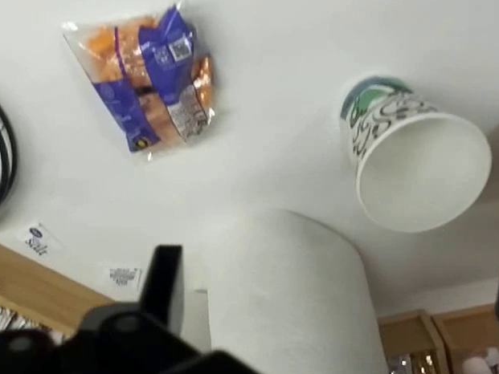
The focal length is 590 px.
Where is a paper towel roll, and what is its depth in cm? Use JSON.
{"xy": [284, 298], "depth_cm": 43.8}
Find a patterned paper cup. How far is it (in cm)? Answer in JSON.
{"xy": [422, 167], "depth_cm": 40.7}
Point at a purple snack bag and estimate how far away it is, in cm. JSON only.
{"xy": [160, 74], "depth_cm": 41.2}
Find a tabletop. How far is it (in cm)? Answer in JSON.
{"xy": [288, 25], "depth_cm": 43.2}
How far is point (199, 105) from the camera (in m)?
0.44
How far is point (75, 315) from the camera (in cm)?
51.8
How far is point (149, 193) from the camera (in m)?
0.50
